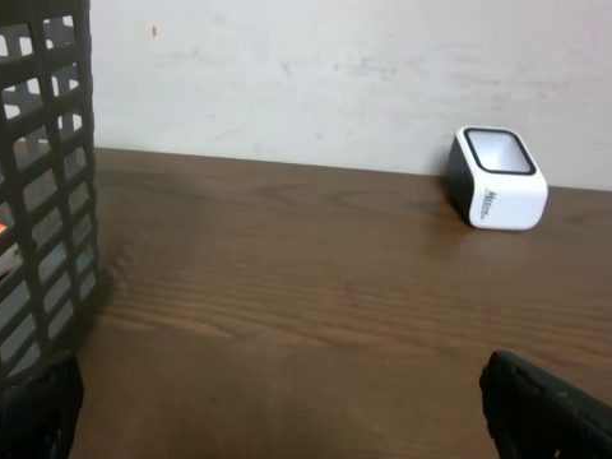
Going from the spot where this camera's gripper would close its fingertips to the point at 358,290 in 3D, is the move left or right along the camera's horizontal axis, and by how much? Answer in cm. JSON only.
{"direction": "right", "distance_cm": 5.5}

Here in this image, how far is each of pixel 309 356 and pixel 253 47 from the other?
40.6 cm

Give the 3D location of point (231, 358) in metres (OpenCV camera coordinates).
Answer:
(-0.056, 0.096, 0.303)

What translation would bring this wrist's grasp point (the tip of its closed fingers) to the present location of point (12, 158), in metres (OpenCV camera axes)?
(-0.124, -0.065, 0.080)

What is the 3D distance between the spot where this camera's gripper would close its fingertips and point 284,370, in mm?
217

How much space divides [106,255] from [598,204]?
63.2 centimetres

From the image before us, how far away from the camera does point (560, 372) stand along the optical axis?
0.33 meters

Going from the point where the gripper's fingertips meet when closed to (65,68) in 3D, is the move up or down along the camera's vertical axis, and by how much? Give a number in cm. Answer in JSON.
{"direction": "up", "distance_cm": 12.3}

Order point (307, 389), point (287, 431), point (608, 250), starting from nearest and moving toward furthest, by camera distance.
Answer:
point (287, 431) < point (307, 389) < point (608, 250)

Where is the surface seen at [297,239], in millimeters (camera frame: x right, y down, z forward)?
(-10, 10, 446)

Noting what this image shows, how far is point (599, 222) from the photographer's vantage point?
0.55 meters

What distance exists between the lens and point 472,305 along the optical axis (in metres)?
0.38

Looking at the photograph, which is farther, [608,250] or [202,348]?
[608,250]

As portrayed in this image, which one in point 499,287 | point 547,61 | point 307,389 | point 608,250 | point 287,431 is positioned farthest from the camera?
point 547,61

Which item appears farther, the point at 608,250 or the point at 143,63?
the point at 143,63

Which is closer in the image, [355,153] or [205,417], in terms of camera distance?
[205,417]

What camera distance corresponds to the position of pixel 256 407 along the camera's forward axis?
0.893 feet

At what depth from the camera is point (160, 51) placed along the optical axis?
0.54 metres

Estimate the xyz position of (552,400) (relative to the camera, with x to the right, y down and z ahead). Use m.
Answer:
(0.043, 0.030, 0.074)

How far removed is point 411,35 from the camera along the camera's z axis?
528 millimetres

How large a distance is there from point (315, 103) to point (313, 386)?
400 millimetres

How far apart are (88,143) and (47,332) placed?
0.382 feet

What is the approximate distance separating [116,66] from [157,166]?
144 millimetres

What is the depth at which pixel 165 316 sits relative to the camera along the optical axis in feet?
1.09

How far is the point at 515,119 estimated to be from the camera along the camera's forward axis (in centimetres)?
58.3

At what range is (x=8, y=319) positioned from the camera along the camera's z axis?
0.655ft

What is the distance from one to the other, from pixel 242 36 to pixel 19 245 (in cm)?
42.6
